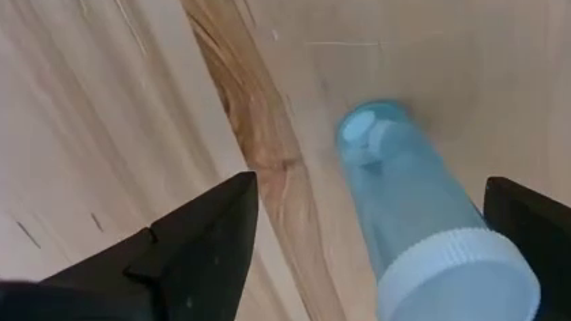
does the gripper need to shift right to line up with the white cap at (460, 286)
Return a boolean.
True
